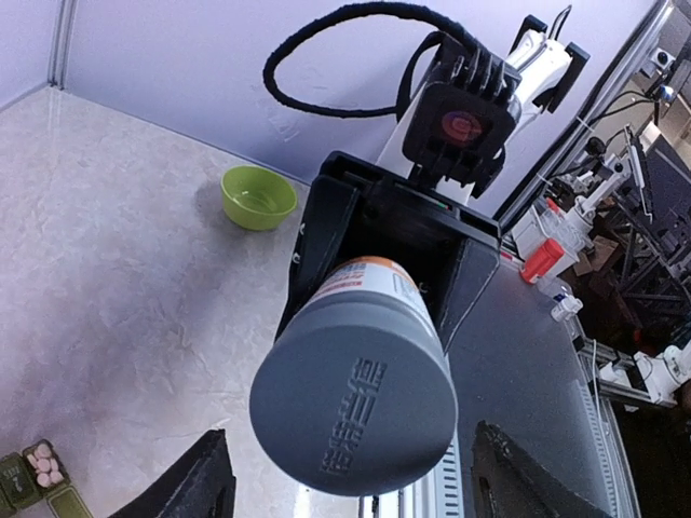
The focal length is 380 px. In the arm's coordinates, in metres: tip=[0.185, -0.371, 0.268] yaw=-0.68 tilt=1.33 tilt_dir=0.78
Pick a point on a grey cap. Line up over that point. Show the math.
Grey cap: pixel (354, 400)
Spot straight below the gripper: (351, 448)
Error right in the picture ≈ -0.008 m
Error up in the picture ≈ 0.004 m
Picture right, in the arm's axes = (cos(yaw), sin(yaw)) = (cos(-0.68), sin(-0.68)) = (0.778, -0.629)
Picture up, in the arm's axes = (-sin(yaw), cos(yaw)) = (0.629, 0.778)
Move = error right * picture right + error up * picture up = -0.008 * (0.778, -0.629) + 0.004 * (0.629, 0.778) = (-0.004, 0.008) m
New position = tip + move = (0.185, -0.371) + (-0.004, 0.008) = (0.181, -0.363) m
Length of the move = sqrt((-0.004)^2 + 0.008^2) = 0.009 m
Lined up before the move (within 0.02 m)? 0.009 < 0.02, so yes
